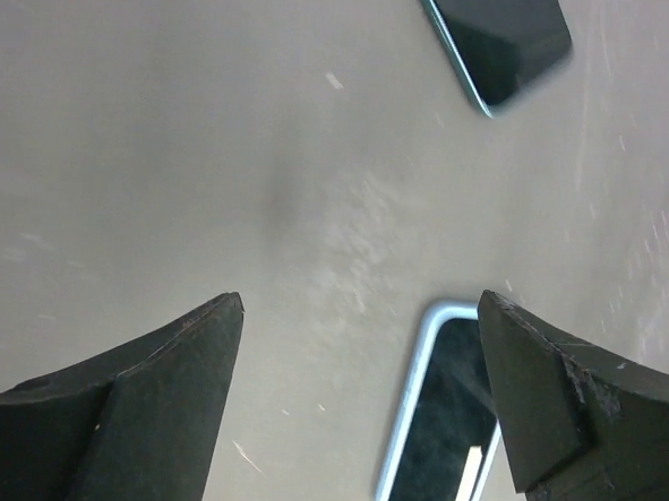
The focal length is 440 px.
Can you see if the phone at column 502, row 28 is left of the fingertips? no
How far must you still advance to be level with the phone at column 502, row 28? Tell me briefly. About 16.8 cm.
